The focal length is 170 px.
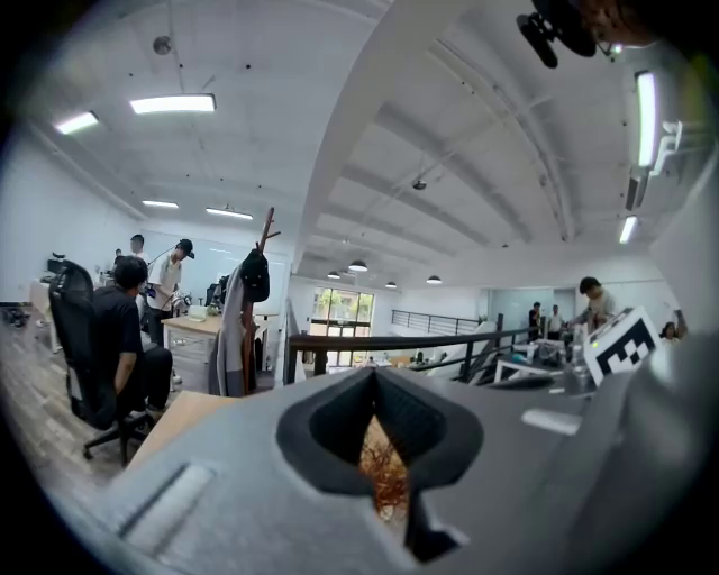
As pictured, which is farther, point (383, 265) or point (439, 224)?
point (383, 265)

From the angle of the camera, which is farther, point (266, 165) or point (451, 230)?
point (451, 230)

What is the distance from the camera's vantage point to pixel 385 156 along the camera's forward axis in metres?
2.357

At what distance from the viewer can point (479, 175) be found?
7.406 feet

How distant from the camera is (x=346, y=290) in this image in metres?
6.249

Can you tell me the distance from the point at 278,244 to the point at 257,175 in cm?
193.3

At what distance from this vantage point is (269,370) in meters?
2.025

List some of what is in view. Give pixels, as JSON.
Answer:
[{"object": "flower", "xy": [387, 477]}]

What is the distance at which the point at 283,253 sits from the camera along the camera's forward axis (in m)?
4.504

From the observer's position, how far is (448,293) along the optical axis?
5.814 metres

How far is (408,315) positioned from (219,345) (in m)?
6.159

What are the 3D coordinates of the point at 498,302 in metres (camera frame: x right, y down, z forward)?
(4.821, 0.615, 5.079)

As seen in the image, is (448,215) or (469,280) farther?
(469,280)

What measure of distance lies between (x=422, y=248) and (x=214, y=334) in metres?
5.884

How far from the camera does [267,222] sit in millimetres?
923

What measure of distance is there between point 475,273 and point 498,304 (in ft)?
4.928

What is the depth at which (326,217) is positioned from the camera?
13.623ft

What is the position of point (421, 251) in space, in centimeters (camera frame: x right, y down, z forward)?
(207.1, -121.8, 570.8)
